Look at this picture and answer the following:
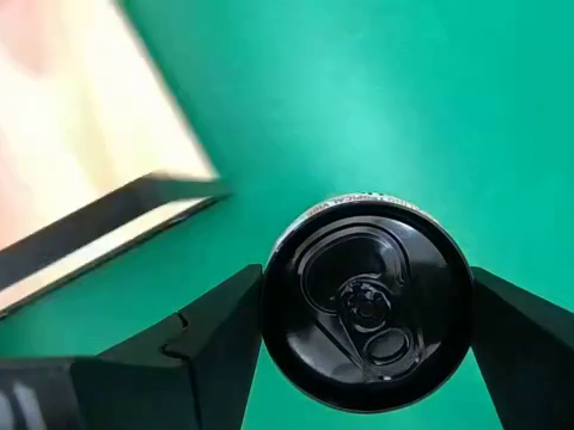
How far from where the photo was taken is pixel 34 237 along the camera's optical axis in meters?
0.133

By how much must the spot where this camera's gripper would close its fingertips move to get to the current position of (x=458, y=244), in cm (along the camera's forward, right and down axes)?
(20.1, 12.0, 0.5)

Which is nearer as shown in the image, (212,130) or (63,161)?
(63,161)

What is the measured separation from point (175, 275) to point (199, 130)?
0.370 ft

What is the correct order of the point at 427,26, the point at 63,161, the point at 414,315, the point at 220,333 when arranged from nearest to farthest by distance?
the point at 220,333 < the point at 414,315 < the point at 63,161 < the point at 427,26

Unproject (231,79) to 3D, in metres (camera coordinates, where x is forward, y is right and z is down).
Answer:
(0.305, -0.042, -0.104)

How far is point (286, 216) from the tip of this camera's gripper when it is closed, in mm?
203

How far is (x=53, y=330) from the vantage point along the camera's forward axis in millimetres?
312

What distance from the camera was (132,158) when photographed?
0.855 feet

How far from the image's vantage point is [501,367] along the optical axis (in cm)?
8.0

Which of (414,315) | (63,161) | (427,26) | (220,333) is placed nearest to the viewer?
(220,333)

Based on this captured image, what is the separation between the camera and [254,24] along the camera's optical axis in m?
0.303

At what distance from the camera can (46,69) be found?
25.5 centimetres

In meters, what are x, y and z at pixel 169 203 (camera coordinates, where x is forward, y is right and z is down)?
(0.139, -0.040, -0.004)

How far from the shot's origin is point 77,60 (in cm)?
25.5

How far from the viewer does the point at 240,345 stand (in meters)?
0.085

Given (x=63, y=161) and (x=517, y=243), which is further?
(x=517, y=243)

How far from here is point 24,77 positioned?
0.255 meters

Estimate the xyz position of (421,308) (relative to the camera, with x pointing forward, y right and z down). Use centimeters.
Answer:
(9.4, 3.4, 2.4)

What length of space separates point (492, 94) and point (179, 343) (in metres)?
0.328

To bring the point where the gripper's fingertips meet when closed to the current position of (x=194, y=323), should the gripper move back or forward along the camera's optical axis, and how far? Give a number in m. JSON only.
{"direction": "back", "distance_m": 0.035}

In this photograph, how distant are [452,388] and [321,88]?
0.270 m

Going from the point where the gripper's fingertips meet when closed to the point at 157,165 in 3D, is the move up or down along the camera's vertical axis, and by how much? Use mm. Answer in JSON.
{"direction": "up", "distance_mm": 51}

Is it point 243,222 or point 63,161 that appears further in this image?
point 243,222

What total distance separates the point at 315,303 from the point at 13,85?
255mm

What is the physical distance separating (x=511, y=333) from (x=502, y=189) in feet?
0.892

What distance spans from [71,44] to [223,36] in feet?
0.337
